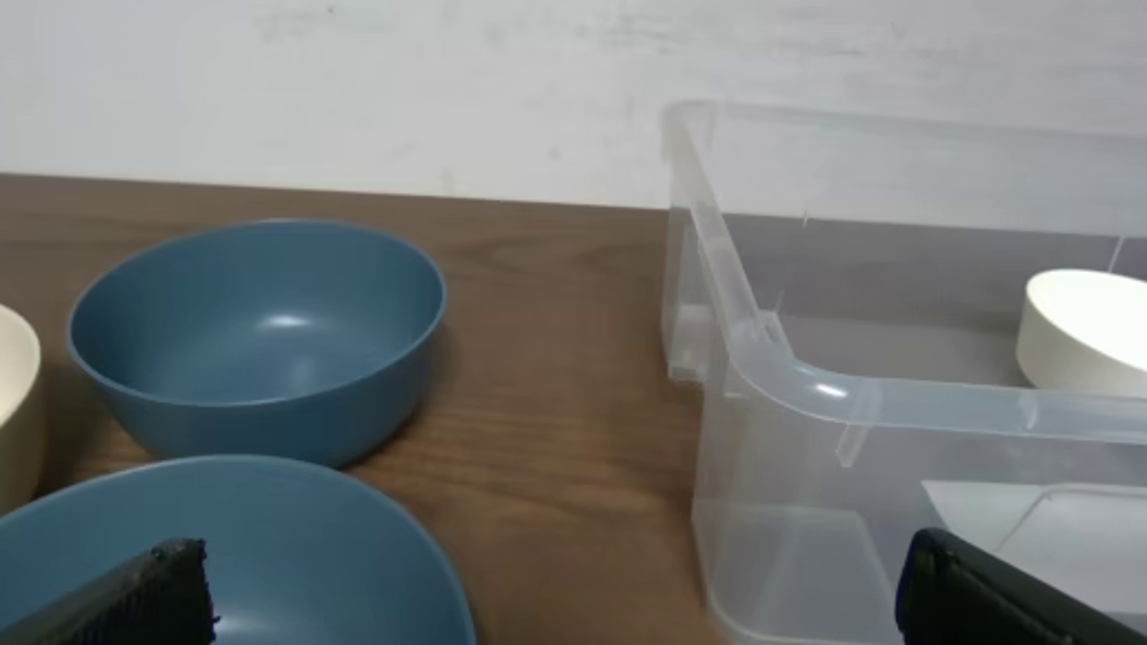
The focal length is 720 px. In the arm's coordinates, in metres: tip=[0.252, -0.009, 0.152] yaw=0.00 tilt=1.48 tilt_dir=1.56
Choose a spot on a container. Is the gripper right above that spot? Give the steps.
Container: pixel (870, 230)
Spot straight below the gripper: below the image
Offset right in the image ≈ 0.210 m
Offset up in the image ≈ 0.339 m
Image right, in the arm's axes = (cos(yaw), sin(yaw)) = (cos(0.00), sin(0.00)) = (1.000, 0.000)
Image up, in the arm's axes = (-sin(yaw), cos(yaw)) = (0.000, 1.000)
Move = offset right · image right + offset up · image up = 0.210 · (1.000, 0.000) + 0.339 · (0.000, 1.000) = (0.210, 0.339) m
Goal = tip + move = (0.252, -0.009) + (0.210, 0.339) = (0.462, 0.330) m
Distance to move = √(0.210² + 0.339²) = 0.399 m
Lined up (within 0.02 m)? 0.399 ≥ 0.02, so no
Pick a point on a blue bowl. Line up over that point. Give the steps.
Blue bowl: pixel (252, 334)
Spot straight below the gripper: below the image
Offset right in the image ≈ -0.147 m
Offset up in the image ≈ 0.273 m
Image right, in the arm's axes = (cos(yaw), sin(yaw)) = (cos(0.00), sin(0.00)) = (1.000, 0.000)
Image up, in the arm's axes = (-sin(yaw), cos(yaw)) = (0.000, 1.000)
Move = offset right · image right + offset up · image up = -0.147 · (1.000, 0.000) + 0.273 · (0.000, 1.000) = (-0.147, 0.273) m
Goal = tip + move = (0.252, -0.009) + (-0.147, 0.273) = (0.105, 0.264) m
Distance to move = √((-0.147)² + 0.273²) = 0.310 m
Lined up to begin with (within 0.02 m)? 0.310 ≥ 0.02, so no
